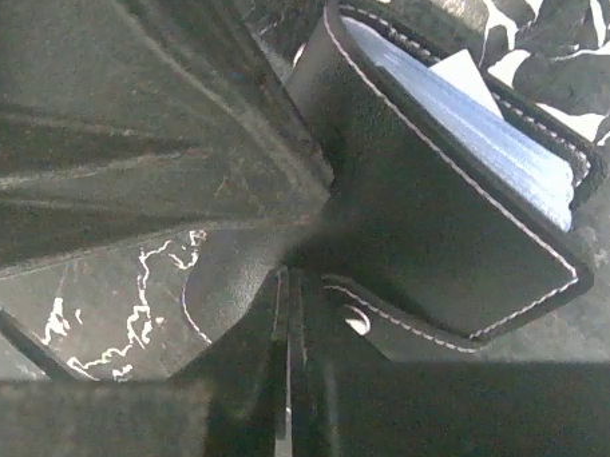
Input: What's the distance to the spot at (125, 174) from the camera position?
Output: 101 mm
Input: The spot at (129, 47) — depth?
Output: 78 mm
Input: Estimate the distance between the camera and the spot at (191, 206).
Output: 113 mm
